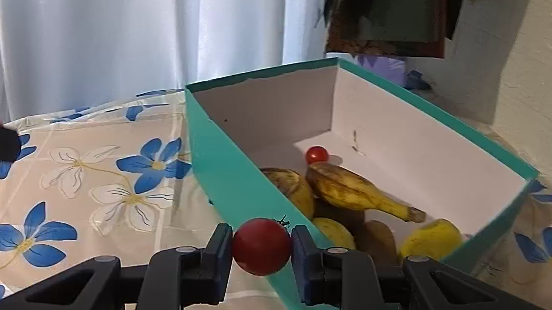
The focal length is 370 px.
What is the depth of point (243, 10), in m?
0.592
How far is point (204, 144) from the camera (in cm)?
35.0
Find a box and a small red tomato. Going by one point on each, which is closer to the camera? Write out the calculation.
Box: pixel (430, 161), depth ≈ 36.6 cm
Small red tomato: pixel (262, 241), depth ≈ 12.0 cm
Compare the depths: 12.0 < 36.6
Answer: small red tomato
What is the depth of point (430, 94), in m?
0.624
